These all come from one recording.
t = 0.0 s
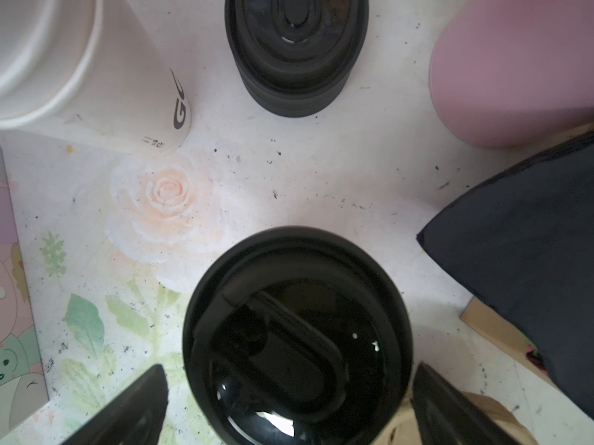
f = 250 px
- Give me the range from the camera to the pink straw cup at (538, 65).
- Approximately 12.4 cm
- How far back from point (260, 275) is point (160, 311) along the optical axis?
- Approximately 12.6 cm
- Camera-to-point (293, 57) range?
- Approximately 15.1 cm
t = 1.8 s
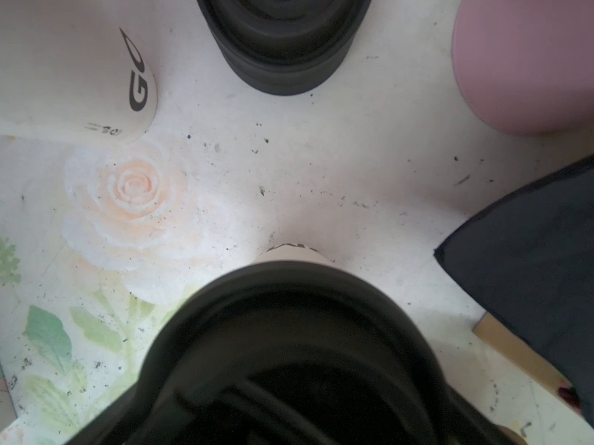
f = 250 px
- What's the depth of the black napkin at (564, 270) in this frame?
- Approximately 12.2 cm
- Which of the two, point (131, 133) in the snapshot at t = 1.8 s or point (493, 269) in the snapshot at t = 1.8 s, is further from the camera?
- Point (131, 133) in the snapshot at t = 1.8 s
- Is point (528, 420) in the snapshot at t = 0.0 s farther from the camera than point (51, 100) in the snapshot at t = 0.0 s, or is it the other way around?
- Point (528, 420) in the snapshot at t = 0.0 s
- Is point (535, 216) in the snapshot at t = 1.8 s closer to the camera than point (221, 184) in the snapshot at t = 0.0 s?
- Yes
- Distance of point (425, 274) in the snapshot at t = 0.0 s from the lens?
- Approximately 20.7 cm
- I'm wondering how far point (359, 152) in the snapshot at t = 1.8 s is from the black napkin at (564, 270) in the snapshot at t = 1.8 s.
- Approximately 11.8 cm
